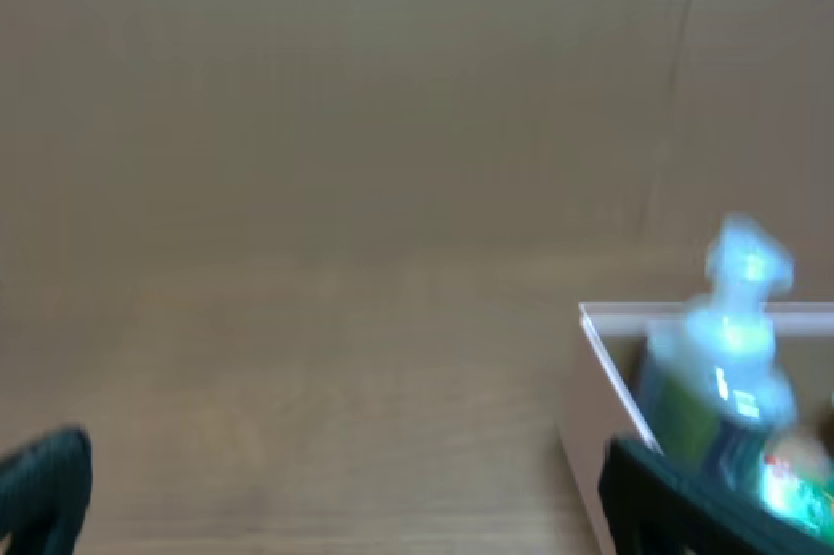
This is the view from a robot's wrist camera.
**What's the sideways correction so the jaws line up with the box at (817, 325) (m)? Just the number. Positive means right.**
0.29

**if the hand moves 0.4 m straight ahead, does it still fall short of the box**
No

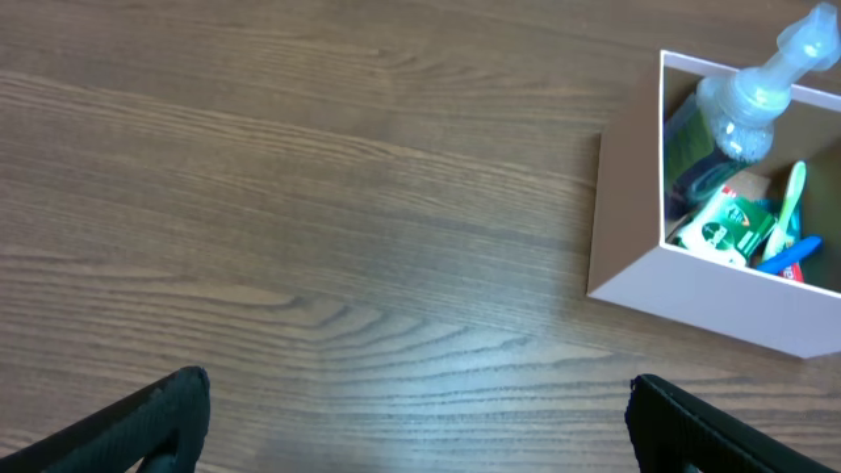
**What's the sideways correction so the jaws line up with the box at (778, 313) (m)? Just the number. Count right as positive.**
0.25

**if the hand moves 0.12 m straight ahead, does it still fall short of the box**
Yes

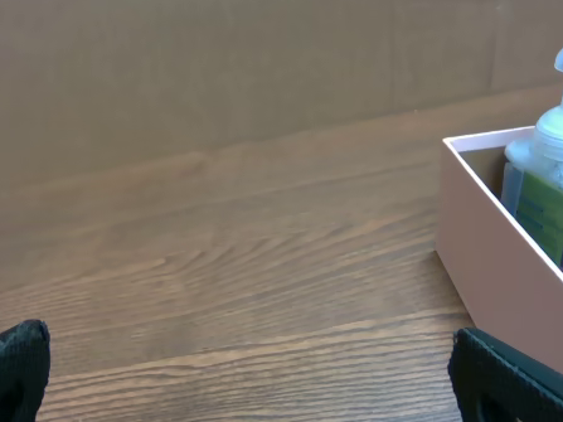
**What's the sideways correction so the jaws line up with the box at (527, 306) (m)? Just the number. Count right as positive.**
0.14

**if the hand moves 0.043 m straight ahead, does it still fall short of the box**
Yes

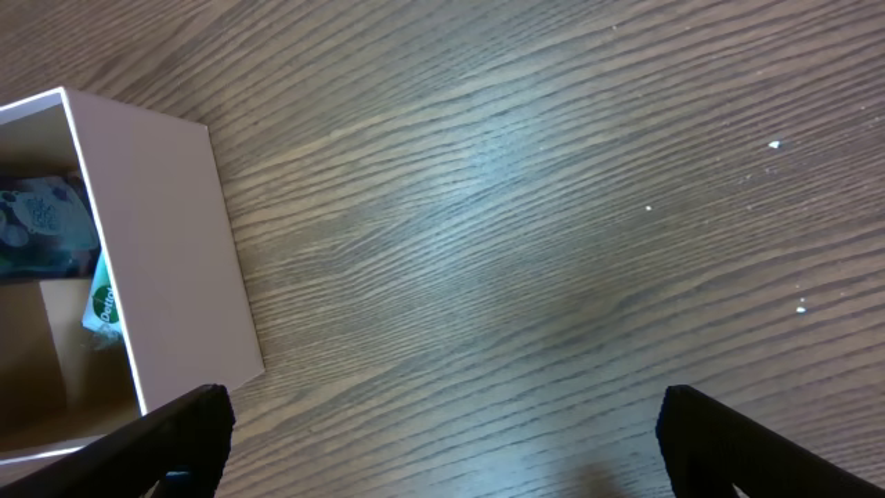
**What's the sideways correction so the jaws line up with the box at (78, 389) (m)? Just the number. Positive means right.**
-0.30

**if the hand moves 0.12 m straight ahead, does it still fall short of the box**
Yes

